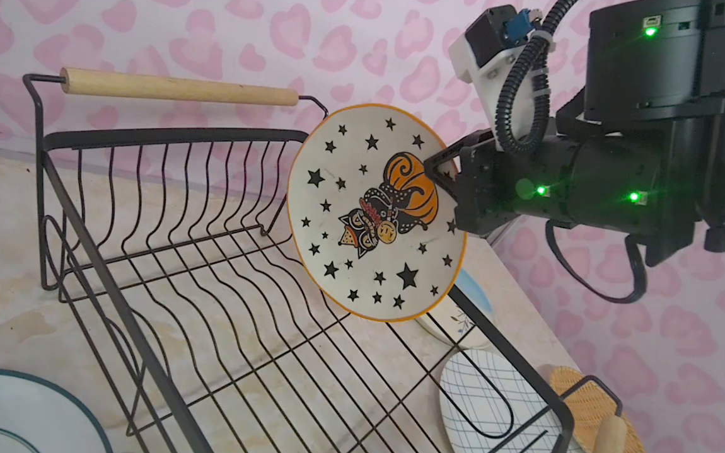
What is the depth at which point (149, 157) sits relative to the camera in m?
0.583

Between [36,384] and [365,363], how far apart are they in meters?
0.344

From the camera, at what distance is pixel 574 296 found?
891mm

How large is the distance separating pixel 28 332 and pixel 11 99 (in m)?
0.277

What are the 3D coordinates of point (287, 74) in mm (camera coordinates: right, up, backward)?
(-107, 198, -592)

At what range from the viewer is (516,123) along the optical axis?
0.308 meters

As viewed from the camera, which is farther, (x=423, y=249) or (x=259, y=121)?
(x=259, y=121)

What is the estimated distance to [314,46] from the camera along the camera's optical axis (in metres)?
0.583

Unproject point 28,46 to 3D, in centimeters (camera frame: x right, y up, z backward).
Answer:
(-36.6, 18.4, -44.9)

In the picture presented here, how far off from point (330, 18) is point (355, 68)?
8.1 cm

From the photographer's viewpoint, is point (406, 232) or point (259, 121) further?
point (259, 121)

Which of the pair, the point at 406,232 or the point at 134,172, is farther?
the point at 134,172

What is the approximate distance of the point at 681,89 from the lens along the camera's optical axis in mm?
235

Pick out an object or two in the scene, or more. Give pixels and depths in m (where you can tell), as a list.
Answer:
- dish rack [173,135]
- starred plate [368,214]: 0.466 m

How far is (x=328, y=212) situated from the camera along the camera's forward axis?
1.585 ft

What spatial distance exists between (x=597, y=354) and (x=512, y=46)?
730 mm

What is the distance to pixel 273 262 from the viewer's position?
22.60 inches

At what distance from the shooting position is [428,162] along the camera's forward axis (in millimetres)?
411
